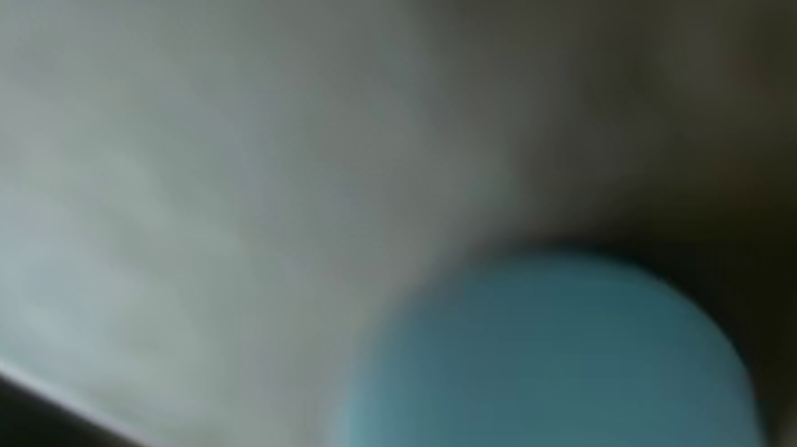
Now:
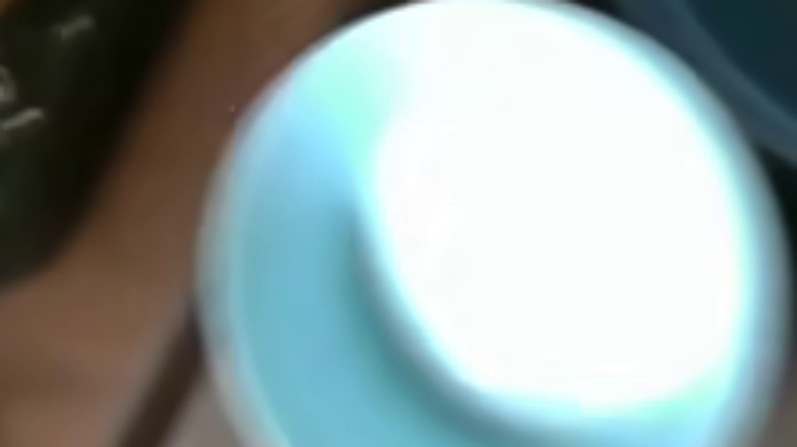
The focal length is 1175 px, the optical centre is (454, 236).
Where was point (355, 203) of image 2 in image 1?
out of view
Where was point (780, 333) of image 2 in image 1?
out of view
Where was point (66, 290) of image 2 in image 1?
out of view
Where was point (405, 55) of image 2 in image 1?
out of view
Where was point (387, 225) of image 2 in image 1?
out of view
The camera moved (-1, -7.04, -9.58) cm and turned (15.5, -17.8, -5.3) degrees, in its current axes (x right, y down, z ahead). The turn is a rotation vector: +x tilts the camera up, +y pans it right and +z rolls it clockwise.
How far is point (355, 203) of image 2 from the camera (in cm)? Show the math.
Match in image 1: out of view, so can't triangulate
Estimated depth ~ 28.5 cm
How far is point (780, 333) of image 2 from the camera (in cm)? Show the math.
Match in image 1: out of view, so can't triangulate
Estimated depth ~ 26.5 cm
